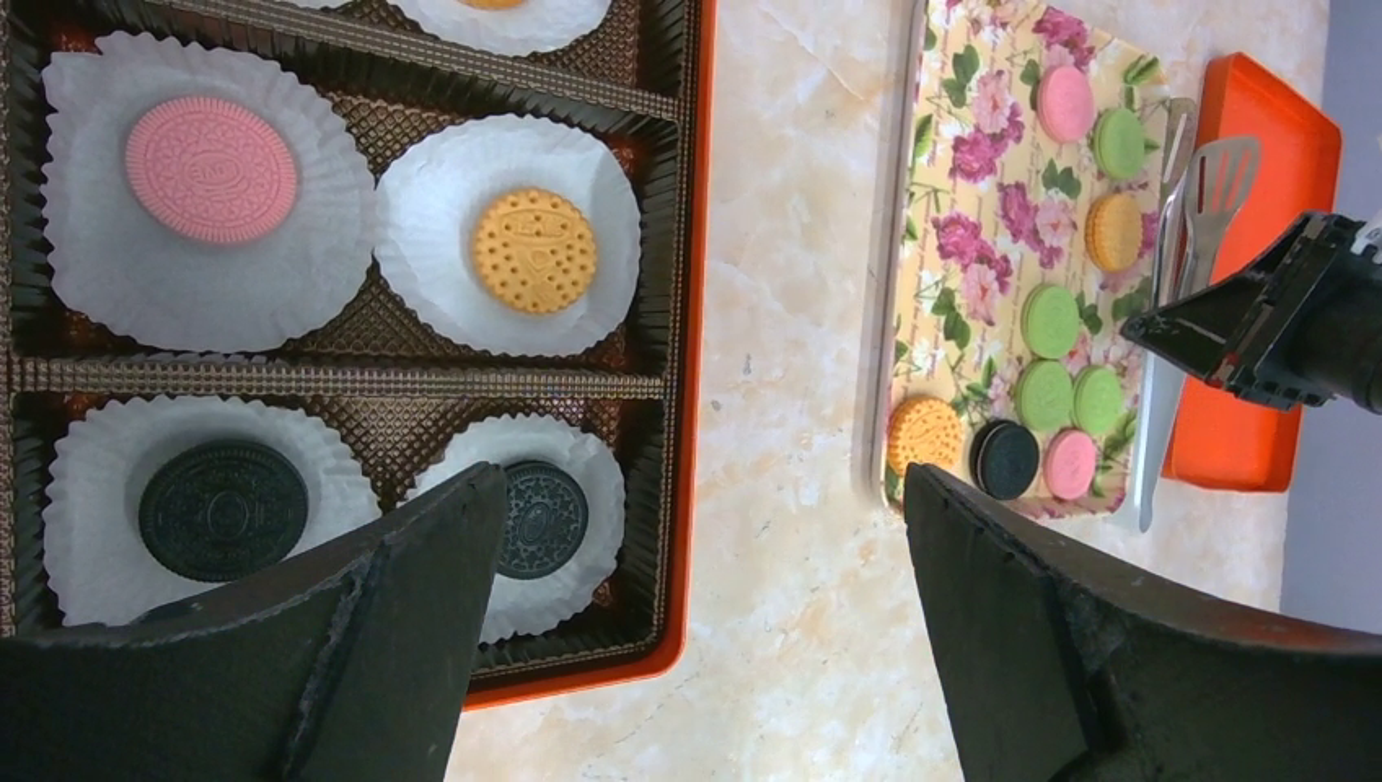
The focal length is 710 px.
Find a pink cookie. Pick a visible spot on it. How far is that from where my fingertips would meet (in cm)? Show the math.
Where the fingertips would meet: at (702, 482), depth ≈ 14.9 cm
Pink cookie: at (209, 158), depth ≈ 22.1 cm
Ahead = object depth − fingertip depth = 22.1 − 14.9 = 7.2 cm
Right of the fingertips ≈ -15.7 cm
Down from the fingertips ≈ -9.3 cm
Straight-line distance = √(ahead² + right² + down²) = √(7.2² + (-15.7)² + (-9.3)²) = 19.6 cm
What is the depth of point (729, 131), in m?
0.32
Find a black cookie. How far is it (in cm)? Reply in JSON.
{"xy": [222, 504], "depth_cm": 22.5}
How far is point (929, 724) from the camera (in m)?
0.42
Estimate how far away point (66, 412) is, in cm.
20.1
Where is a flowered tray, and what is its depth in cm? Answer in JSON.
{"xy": [1004, 186], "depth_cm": 41.7}
